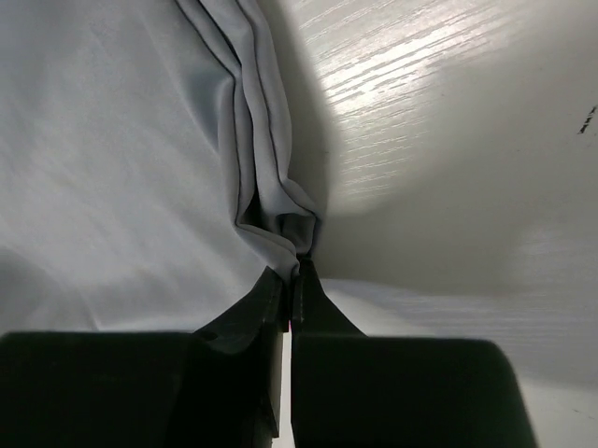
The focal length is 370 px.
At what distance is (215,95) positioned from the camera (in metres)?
0.126

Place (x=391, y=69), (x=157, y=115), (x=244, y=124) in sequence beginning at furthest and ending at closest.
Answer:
1. (x=157, y=115)
2. (x=244, y=124)
3. (x=391, y=69)

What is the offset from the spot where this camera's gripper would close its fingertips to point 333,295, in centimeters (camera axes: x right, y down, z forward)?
(1.6, 1.1, -0.3)

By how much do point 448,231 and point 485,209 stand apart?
0.49 inches

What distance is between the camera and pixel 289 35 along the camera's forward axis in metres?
0.102

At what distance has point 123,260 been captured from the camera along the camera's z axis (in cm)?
21.9

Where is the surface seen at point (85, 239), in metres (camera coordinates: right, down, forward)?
(-0.141, 0.012, 0.231)

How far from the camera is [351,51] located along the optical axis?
0.097 meters

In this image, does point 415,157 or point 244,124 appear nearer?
point 415,157

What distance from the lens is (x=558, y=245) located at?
0.095 metres

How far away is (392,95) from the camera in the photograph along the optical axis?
0.320 ft

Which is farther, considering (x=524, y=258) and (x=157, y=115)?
(x=157, y=115)

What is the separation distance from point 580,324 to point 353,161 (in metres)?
0.080

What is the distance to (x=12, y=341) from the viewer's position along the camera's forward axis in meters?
0.033

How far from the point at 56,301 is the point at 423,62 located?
0.354m

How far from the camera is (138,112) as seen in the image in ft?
0.493

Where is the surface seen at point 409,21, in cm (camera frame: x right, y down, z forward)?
(2.5, -4.8, 8.8)

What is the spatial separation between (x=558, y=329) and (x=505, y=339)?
0.016m

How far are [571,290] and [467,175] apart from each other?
0.043 meters

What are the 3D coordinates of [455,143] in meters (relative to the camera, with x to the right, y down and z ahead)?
(0.039, -0.020, 0.096)

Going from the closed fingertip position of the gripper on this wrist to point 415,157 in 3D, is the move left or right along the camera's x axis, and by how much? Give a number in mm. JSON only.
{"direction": "right", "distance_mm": 36}

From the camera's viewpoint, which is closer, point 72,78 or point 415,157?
point 415,157

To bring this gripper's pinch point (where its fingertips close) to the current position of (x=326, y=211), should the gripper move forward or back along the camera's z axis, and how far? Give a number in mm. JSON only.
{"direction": "back", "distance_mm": 22}

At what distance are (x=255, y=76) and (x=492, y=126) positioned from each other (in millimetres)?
69

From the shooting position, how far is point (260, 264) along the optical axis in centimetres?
15.8

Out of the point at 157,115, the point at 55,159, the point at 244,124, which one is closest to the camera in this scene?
the point at 244,124

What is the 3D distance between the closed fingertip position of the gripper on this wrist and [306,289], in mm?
41
